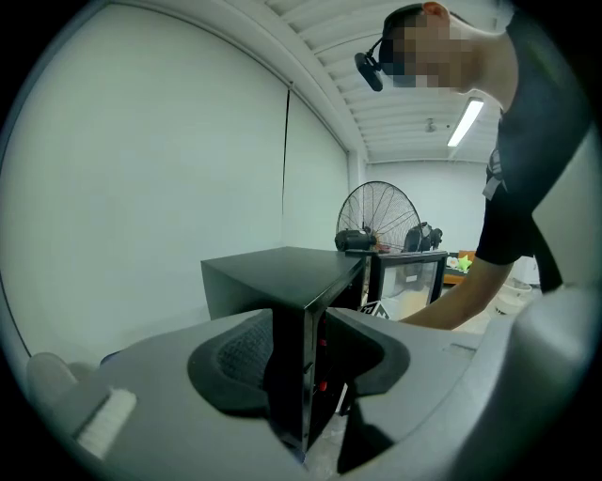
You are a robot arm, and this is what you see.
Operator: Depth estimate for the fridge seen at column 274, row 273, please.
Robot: Around 10.5 in.
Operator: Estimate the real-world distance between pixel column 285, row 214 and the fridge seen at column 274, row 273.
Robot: Around 36.1 in.
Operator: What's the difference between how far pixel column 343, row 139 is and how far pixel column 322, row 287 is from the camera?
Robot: Around 70.6 in.
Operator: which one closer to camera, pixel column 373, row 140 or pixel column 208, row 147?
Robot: Pixel column 208, row 147.
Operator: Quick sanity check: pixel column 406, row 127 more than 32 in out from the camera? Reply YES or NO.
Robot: YES.
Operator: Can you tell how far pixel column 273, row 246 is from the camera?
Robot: Around 41.6 in.
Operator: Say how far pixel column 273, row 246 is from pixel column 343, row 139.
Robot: Around 84.2 in.
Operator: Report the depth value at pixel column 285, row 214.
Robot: Around 45.0 in.
